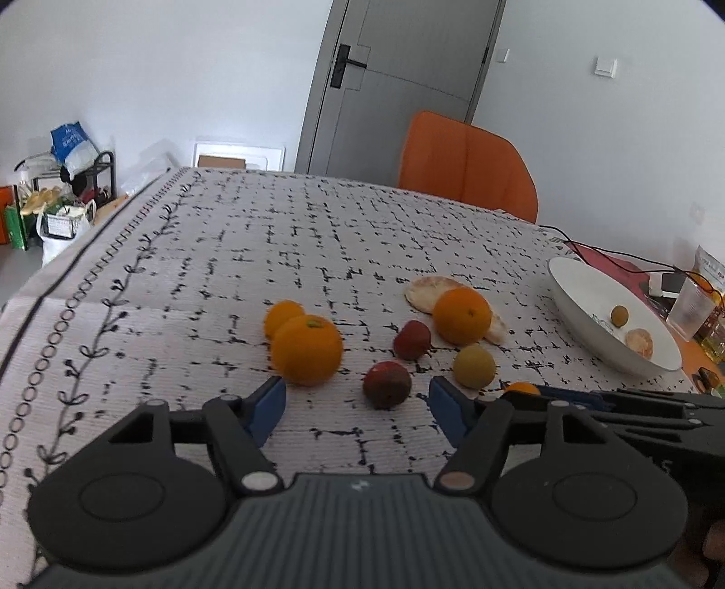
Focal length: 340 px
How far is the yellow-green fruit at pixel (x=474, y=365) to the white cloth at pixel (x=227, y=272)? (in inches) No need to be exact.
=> 7
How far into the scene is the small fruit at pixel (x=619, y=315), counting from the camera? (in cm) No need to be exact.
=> 32
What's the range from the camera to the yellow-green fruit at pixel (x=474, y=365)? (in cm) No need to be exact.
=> 20
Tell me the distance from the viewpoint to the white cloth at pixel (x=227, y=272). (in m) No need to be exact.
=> 0.24
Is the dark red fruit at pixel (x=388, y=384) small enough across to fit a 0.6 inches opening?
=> no
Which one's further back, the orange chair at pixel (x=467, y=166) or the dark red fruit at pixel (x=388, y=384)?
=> orange chair
